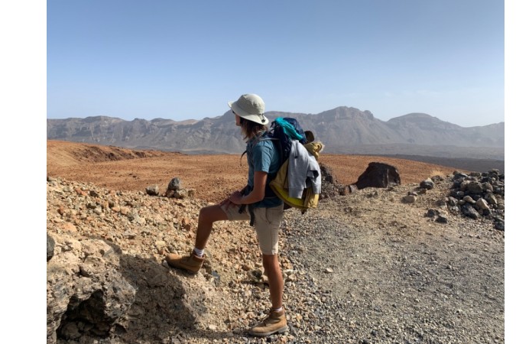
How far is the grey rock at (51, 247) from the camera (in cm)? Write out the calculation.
Edges: (47, 232), (47, 262)
Real size ≈ 16.0 cm
Size in the image = 262 - 232 = 30 px
Focal length ≈ 400 px
Depth = focal length · real size / size in the image = 400 · 16.0 / 30 = 213.3 cm
